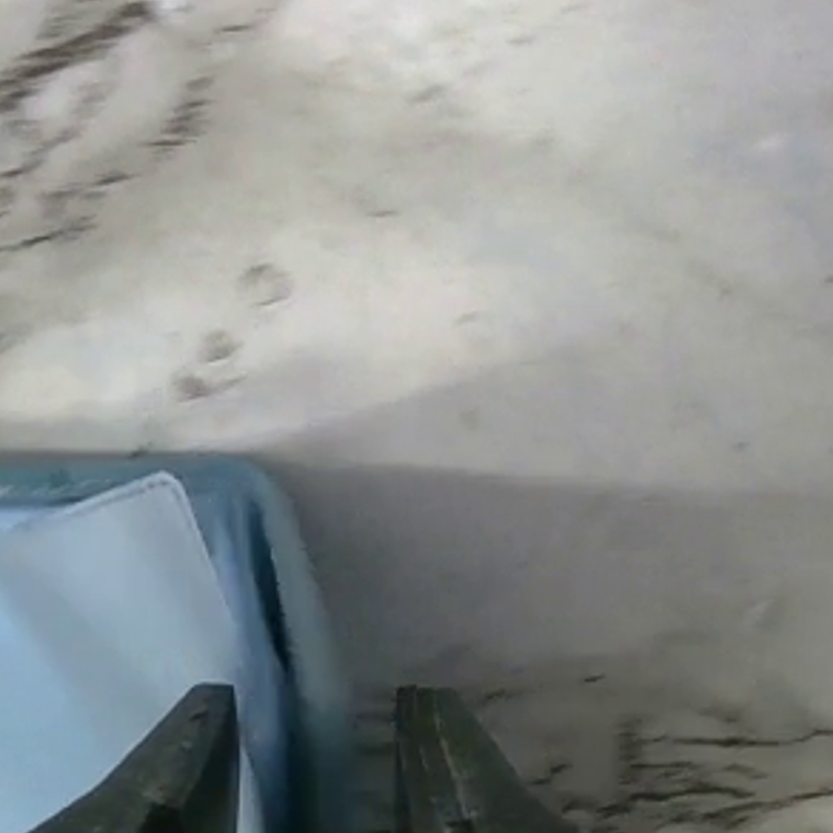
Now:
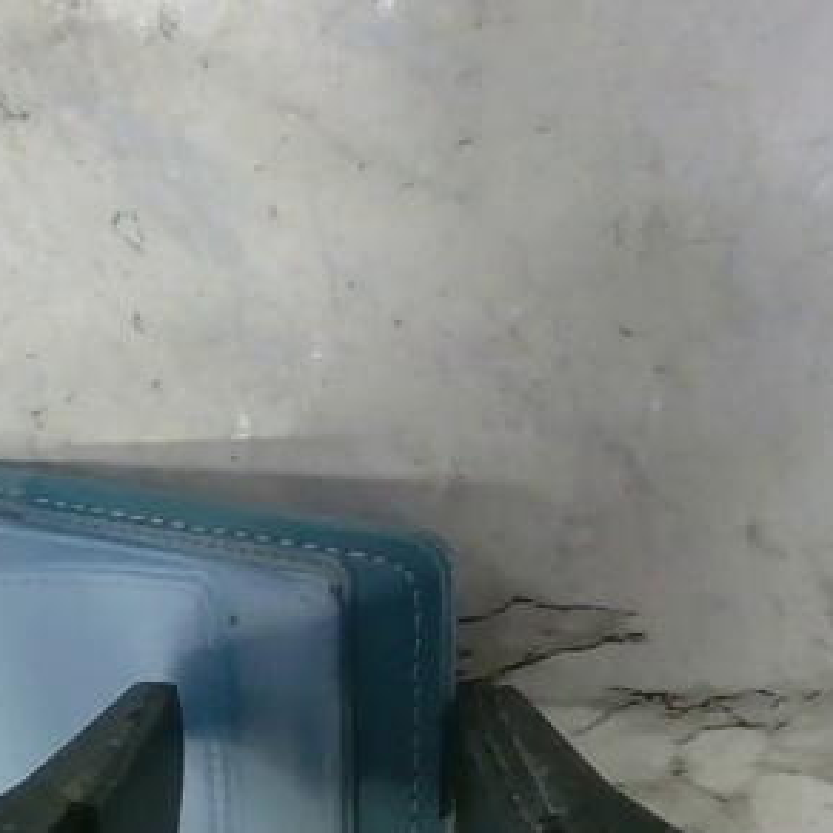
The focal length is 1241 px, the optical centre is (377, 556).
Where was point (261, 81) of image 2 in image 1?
[630, 203]
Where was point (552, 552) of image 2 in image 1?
out of view
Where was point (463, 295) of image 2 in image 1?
[811, 428]
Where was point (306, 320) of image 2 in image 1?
[642, 435]
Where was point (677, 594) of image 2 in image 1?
out of view
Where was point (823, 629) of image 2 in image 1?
out of view
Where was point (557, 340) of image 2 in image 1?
out of view
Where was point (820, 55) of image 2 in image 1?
out of view
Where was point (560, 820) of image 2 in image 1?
on the gripper
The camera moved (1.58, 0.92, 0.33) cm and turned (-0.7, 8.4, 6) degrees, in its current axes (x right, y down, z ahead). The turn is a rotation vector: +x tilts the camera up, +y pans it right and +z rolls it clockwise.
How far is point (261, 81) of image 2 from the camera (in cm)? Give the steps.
Match in image 1: (630, 203)
Lens distortion: small
Without the rotation = (630, 203) rotated by (0.7, -8.4, -6) degrees = (407, 178)
Shift in x = 407 - 261 = 146 px
Pixels from centre = 407 - 377 = 30 px
Depth = (focal length * move right - pixels from centre * move ahead) / shift = (1241 * 1.58 - 30 * 0.33) / 146 = (1960.78 - 9.9) / 146 = 1950.88 / 146 = 13.4 cm
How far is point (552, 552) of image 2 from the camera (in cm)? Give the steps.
Match in image 1: out of view, so can't triangulate
Estimated depth ≈ 14.8 cm
